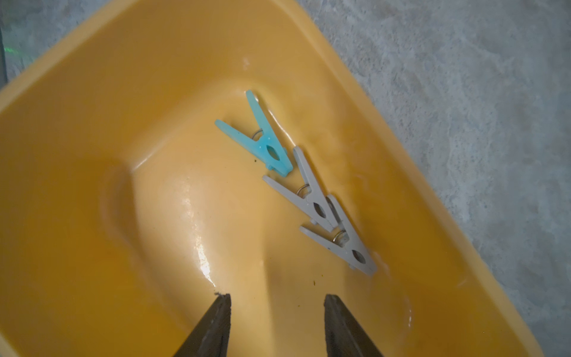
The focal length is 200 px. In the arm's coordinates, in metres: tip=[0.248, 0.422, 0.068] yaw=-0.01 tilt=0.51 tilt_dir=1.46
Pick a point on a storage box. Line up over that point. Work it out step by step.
Storage box: pixel (92, 155)
Going straight down, the gripper lands at: (275, 268)
Error right in the picture ≈ -0.105 m
Error up in the picture ≈ 0.069 m
Picture right, in the arm's axes = (cos(yaw), sin(yaw)) = (cos(-0.01), sin(-0.01)) = (1.000, -0.010)
Picture up, in the arm's axes = (-sin(yaw), cos(yaw)) = (0.010, 1.000)
Move = error right * picture right + error up * picture up = -0.105 * (1.000, -0.010) + 0.069 * (0.010, 1.000) = (-0.104, 0.070) m
Target = tip + move = (0.248, 0.422) + (-0.104, 0.070) = (0.144, 0.492) m
Distance to move = sqrt((-0.104)^2 + 0.070^2) = 0.125 m
Already lined up (within 0.02 m)? 0.125 >= 0.02, so no
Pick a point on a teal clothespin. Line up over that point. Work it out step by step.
Teal clothespin: pixel (262, 145)
Going straight down, the gripper lands at: (275, 268)
Error right in the picture ≈ -0.010 m
Error up in the picture ≈ 0.078 m
Picture right, in the arm's axes = (cos(yaw), sin(yaw)) = (cos(-0.01), sin(-0.01)) = (1.000, -0.010)
Picture up, in the arm's axes = (-sin(yaw), cos(yaw)) = (0.010, 1.000)
Move = error right * picture right + error up * picture up = -0.010 * (1.000, -0.010) + 0.078 * (0.010, 1.000) = (-0.009, 0.078) m
Target = tip + move = (0.248, 0.422) + (-0.009, 0.078) = (0.239, 0.500) m
Distance to move = sqrt((-0.009)^2 + 0.078^2) = 0.079 m
Already lined up (within 0.02 m)? 0.079 >= 0.02, so no
